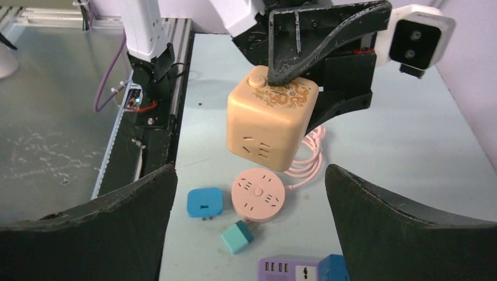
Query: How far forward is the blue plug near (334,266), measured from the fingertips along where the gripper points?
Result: about 0.7 centimeters
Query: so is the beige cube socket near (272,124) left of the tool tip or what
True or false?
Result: false
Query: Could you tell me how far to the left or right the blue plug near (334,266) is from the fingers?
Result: 12.0 centimeters right
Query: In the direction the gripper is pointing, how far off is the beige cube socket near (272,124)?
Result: about 3.5 centimeters
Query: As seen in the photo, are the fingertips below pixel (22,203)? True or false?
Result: false
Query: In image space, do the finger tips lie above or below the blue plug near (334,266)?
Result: above
